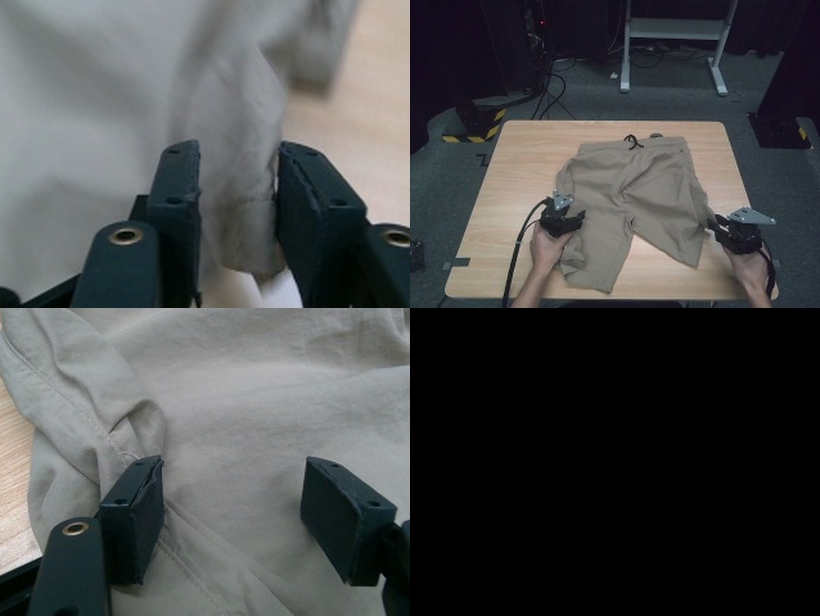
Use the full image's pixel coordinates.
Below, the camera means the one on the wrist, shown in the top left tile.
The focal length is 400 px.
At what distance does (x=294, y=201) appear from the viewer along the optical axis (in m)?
0.09

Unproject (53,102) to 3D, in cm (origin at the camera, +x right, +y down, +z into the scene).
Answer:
(-8.1, -2.7, 21.3)

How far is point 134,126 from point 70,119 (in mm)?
35

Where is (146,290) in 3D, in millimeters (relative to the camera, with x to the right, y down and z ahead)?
(-9, 20, 58)

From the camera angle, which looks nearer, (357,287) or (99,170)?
(357,287)

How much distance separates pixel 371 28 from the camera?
23.6cm

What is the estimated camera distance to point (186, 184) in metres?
0.08

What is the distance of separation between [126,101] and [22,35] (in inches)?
3.13

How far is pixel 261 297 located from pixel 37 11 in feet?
0.64

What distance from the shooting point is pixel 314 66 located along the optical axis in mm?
219

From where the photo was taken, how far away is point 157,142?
196mm

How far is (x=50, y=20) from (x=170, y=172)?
0.18 m

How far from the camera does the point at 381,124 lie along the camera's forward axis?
197 millimetres

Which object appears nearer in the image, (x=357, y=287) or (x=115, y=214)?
(x=357, y=287)

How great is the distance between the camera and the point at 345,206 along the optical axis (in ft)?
0.24

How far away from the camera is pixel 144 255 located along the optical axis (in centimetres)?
6.6

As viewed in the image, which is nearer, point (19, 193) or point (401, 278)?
point (401, 278)
